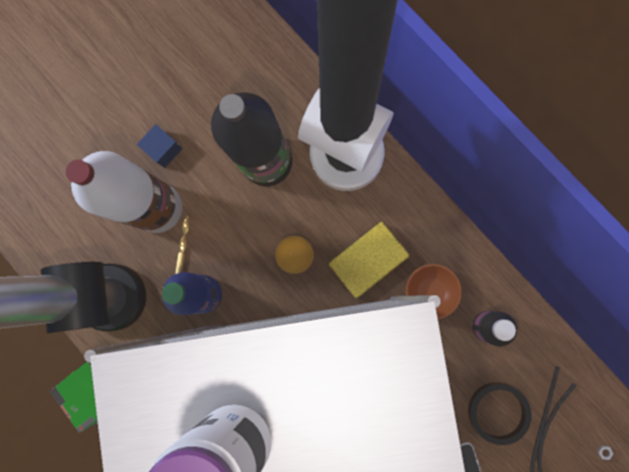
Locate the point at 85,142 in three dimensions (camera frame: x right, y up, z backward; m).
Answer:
(-0.402, 0.165, -1.091)

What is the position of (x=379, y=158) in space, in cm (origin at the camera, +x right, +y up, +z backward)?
(10.6, 12.7, -102.0)

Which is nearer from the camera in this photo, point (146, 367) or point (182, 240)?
point (146, 367)

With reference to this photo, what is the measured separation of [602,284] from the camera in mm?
1051

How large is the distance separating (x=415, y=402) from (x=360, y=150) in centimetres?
41.9

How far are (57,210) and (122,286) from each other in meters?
0.193

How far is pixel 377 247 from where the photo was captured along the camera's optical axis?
3.333ft

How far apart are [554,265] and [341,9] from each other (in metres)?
0.845

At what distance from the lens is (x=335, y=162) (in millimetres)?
969

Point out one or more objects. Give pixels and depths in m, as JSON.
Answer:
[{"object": "bottle", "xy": [251, 138], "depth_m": 0.808}, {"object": "bowl", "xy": [436, 284], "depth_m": 1.024}]

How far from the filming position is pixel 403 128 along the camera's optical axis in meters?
1.373

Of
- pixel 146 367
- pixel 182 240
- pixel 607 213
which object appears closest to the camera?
pixel 146 367

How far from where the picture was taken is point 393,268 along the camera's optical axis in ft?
3.320

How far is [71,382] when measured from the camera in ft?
2.769

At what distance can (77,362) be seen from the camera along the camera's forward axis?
74.76 inches

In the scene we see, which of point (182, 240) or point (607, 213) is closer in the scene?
point (607, 213)

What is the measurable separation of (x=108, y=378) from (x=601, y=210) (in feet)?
2.297

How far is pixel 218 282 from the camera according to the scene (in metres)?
1.047
